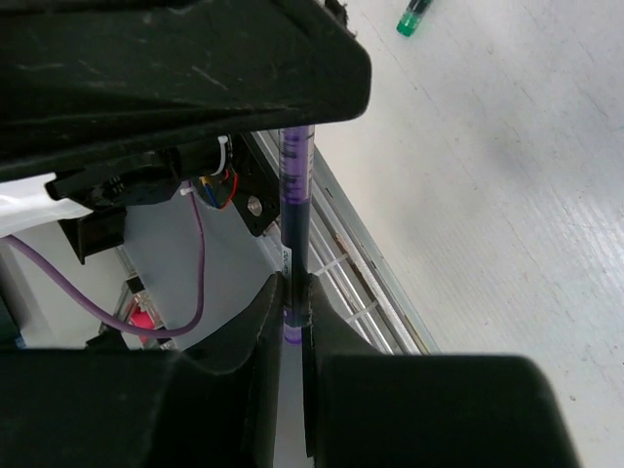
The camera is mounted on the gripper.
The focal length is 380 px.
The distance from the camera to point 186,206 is 487 mm.
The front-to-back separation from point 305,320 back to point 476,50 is 40 mm.
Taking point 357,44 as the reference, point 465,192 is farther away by 147 mm.
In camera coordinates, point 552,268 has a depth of 202 mm.
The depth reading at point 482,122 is 203 mm.
